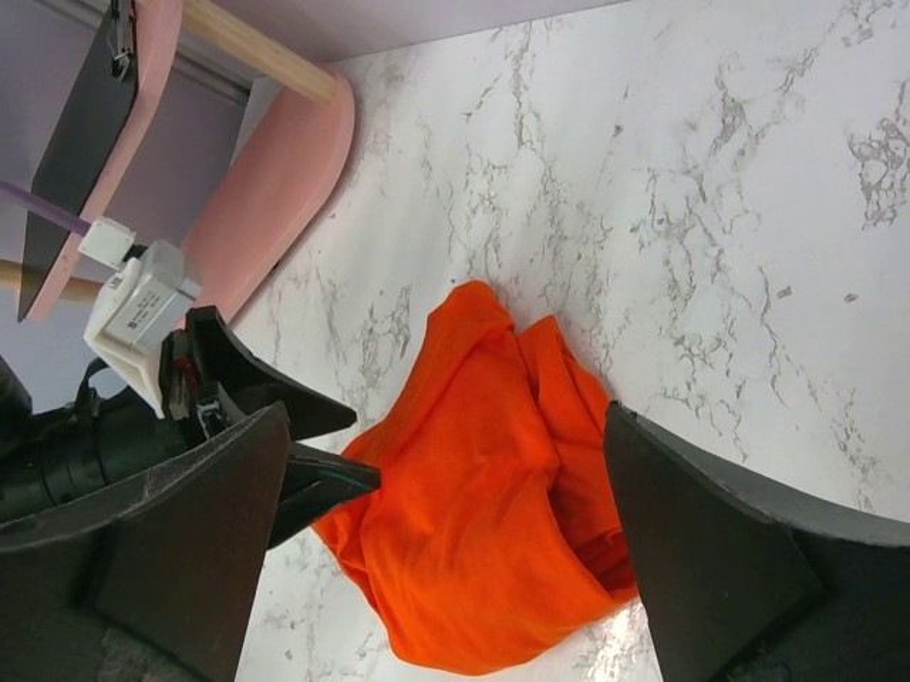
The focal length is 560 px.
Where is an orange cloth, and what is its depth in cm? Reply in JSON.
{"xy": [485, 553], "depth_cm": 29.2}
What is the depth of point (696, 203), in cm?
30.9
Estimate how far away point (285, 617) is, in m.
0.501
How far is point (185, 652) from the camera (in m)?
0.092
